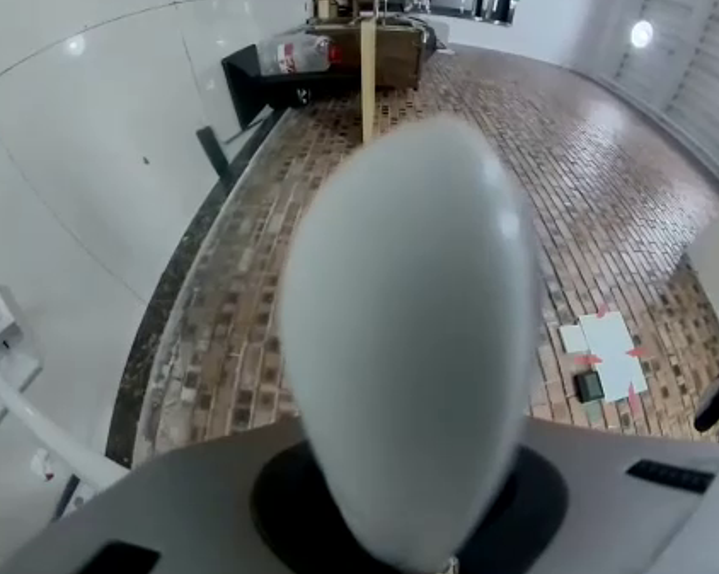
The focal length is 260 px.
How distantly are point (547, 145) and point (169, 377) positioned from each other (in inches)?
88.93

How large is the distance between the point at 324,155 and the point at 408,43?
43.15 inches

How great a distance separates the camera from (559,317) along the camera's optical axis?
2.251ft

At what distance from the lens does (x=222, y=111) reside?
106.7cm

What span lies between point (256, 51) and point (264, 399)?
1813 millimetres

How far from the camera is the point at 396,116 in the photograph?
1.472 metres

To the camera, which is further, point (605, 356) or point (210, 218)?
point (210, 218)

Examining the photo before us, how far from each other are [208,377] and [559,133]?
2.505 meters

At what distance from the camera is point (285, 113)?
1556 mm

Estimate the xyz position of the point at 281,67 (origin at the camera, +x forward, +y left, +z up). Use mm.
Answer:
(1246, 521, 1318)

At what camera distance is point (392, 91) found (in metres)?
1.771

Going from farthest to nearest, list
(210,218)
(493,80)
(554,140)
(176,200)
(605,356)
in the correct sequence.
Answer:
(493,80)
(554,140)
(210,218)
(176,200)
(605,356)

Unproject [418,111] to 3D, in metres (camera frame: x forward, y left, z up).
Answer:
(1.526, -0.382, 1.230)

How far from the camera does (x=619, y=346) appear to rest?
59.9 cm

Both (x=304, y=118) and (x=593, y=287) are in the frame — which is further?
(x=304, y=118)

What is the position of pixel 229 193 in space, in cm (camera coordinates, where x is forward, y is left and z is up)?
(109.1, 60.5, 41.6)

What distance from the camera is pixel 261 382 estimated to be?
0.674 metres

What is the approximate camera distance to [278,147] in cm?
131.1

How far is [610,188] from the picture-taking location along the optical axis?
1033 mm

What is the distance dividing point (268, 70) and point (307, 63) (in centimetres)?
24.8

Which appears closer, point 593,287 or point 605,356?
point 605,356

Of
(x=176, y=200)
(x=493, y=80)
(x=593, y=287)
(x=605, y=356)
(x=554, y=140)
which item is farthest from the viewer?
(x=493, y=80)

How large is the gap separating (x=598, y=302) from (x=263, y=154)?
170.8cm
